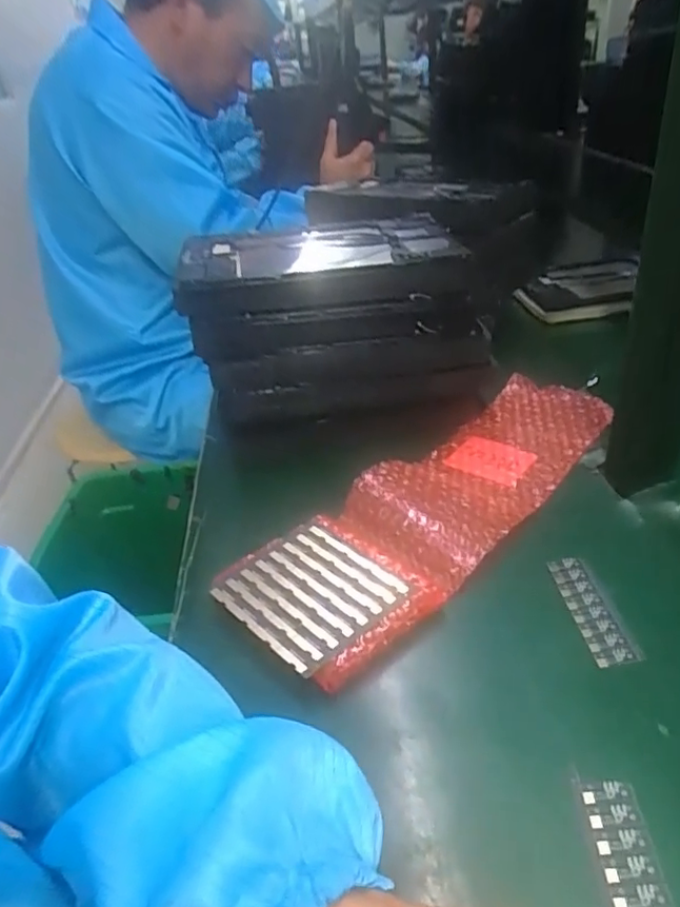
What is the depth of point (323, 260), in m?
0.532
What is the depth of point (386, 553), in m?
0.480
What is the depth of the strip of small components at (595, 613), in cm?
39.9
